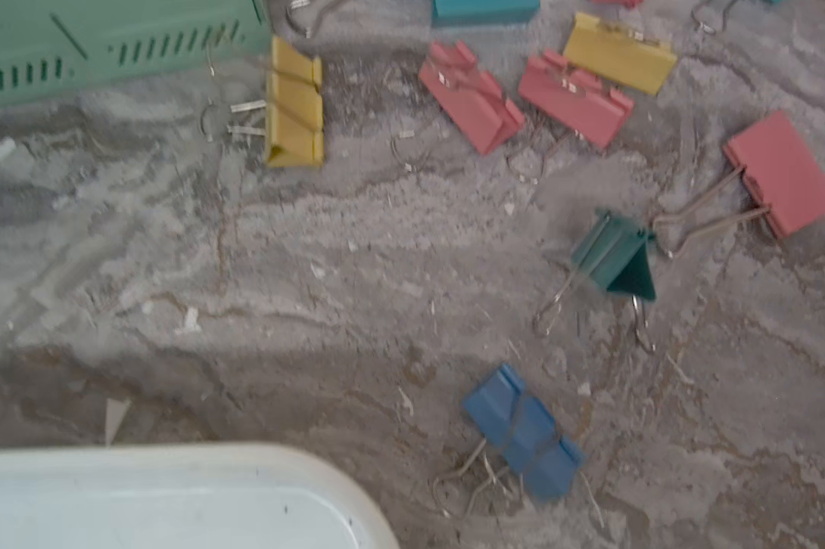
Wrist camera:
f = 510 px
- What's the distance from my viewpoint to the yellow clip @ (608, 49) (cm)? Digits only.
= 24.7
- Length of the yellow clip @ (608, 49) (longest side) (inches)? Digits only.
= 2.0
